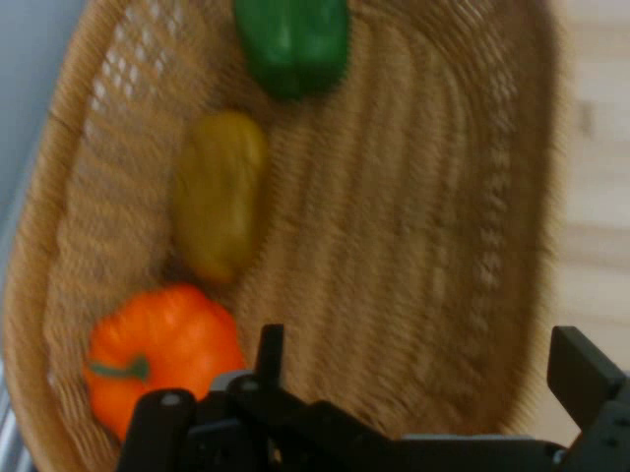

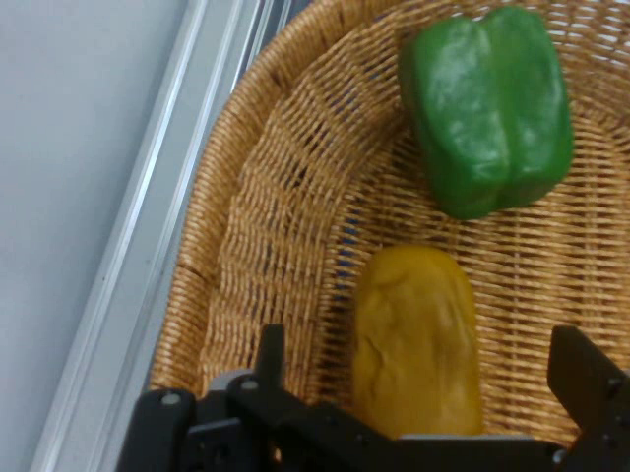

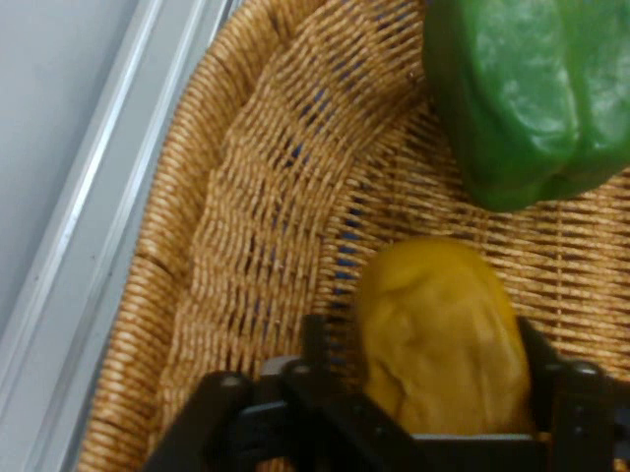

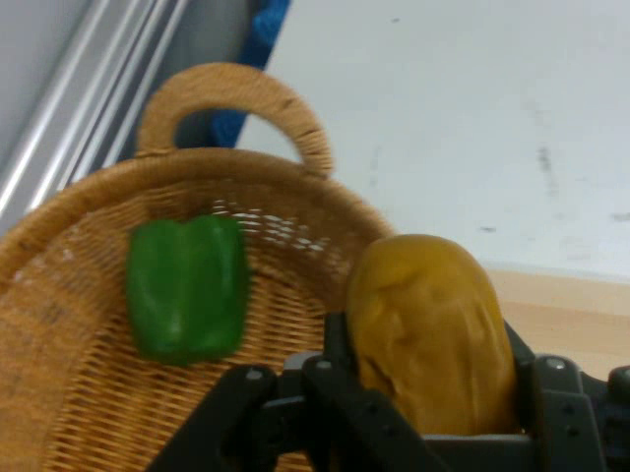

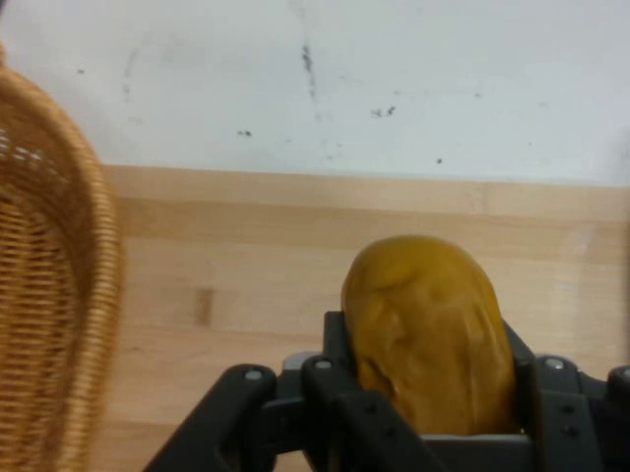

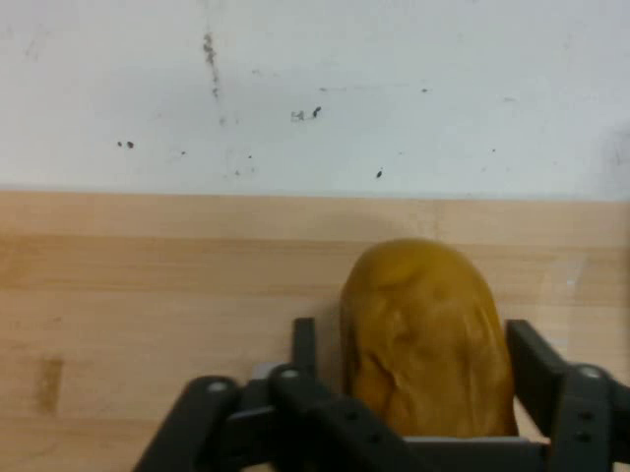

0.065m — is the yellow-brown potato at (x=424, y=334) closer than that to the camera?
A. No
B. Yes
A
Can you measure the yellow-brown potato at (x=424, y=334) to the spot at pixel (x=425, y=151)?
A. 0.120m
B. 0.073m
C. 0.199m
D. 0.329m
A
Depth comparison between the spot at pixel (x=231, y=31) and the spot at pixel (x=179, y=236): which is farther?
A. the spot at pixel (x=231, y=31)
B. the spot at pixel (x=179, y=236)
A
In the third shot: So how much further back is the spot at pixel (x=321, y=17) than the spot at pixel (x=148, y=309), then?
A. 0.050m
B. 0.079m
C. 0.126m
A
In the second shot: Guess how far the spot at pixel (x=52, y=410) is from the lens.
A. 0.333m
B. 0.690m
A
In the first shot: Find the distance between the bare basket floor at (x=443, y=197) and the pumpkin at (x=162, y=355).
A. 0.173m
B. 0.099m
A
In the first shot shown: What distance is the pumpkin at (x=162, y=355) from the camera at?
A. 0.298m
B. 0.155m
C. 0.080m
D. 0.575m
A
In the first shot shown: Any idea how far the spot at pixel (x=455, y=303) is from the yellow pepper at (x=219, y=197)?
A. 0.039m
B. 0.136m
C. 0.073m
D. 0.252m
B
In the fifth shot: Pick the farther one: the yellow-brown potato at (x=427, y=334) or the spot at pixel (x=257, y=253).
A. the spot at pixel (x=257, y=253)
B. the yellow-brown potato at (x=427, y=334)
A
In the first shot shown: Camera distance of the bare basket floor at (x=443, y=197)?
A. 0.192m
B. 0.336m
B
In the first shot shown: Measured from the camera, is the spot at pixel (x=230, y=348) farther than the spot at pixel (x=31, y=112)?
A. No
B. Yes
A
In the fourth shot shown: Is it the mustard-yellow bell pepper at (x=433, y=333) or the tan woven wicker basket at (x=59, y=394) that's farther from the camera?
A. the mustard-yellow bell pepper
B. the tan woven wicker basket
B
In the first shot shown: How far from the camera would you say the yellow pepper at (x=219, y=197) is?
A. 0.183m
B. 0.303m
B
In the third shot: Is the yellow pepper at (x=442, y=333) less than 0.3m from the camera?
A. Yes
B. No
A
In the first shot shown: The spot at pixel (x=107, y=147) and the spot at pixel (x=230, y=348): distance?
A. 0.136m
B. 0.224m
A
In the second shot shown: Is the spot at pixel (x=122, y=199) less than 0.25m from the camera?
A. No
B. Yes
A
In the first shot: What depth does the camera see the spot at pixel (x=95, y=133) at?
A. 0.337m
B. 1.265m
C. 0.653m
A
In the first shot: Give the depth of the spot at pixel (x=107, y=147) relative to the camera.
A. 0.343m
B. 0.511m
A
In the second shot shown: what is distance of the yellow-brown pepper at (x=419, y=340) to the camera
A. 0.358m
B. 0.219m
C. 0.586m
B
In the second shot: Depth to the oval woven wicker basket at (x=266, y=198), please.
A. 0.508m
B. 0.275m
B
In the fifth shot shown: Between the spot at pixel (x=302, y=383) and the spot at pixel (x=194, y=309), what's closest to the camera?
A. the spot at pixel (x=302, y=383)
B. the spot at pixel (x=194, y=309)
A
